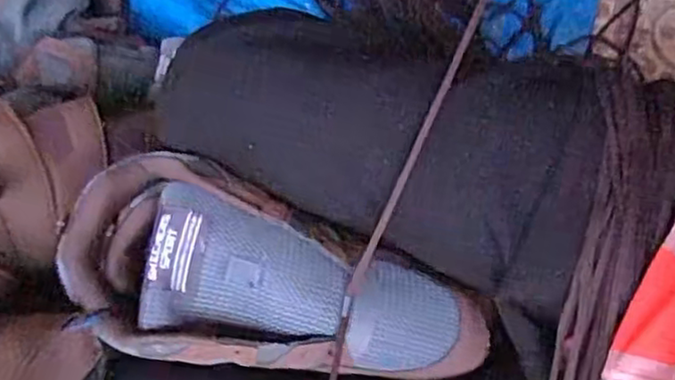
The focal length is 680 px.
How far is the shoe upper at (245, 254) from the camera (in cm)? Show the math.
Edge pixels: (88, 182), (470, 373)
True span: about 23.6 cm
Span in the image = sqrt((470 - 88)^2 + (373 - 182)^2) = 427 px
Distance = focal length * true span / span in the image = 680 * 23.6 / 427 = 37.6 cm
